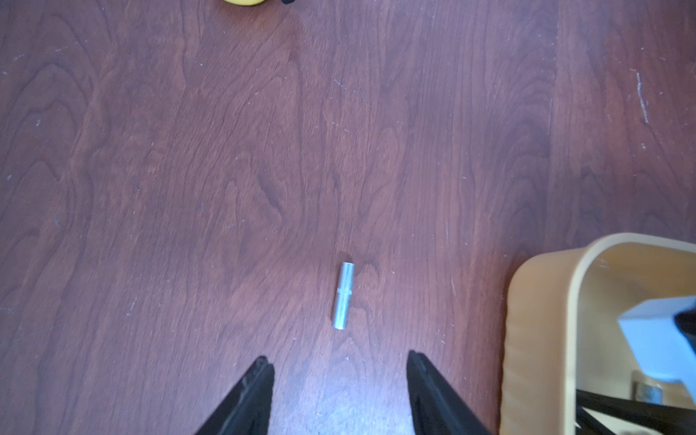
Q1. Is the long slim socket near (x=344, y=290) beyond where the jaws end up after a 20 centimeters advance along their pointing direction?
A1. no

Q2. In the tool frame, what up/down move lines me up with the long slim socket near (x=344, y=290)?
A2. down: 4.1 centimeters

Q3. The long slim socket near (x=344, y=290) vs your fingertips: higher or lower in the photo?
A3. higher

